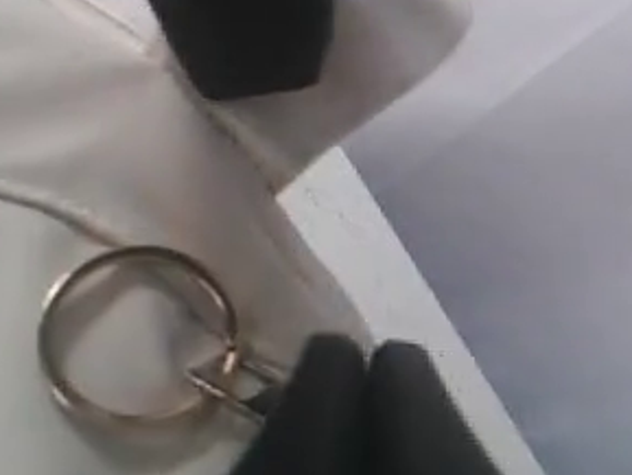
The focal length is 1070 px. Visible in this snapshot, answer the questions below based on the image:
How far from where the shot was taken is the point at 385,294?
20.55 inches

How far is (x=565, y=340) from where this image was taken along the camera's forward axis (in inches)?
23.02

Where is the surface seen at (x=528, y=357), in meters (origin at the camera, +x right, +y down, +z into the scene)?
(0.117, 0.066, 0.600)

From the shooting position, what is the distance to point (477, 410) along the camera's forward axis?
53.2 cm

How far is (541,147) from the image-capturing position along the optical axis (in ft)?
1.820

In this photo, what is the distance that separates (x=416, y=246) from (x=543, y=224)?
81 mm

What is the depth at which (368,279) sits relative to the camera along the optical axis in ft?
1.699

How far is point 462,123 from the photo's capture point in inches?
22.74

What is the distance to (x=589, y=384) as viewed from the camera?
0.585 m

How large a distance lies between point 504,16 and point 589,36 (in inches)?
1.85

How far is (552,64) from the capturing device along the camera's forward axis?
21.14 inches

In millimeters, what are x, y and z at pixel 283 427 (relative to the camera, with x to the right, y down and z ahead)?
(-3, 17, 97)

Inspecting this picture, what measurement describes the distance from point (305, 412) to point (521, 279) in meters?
0.501

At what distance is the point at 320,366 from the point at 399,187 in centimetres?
50.8

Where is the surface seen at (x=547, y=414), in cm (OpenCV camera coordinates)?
(12.9, 9.8, 60.5)

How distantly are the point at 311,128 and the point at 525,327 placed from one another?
431 mm

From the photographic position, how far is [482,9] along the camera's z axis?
1.807ft
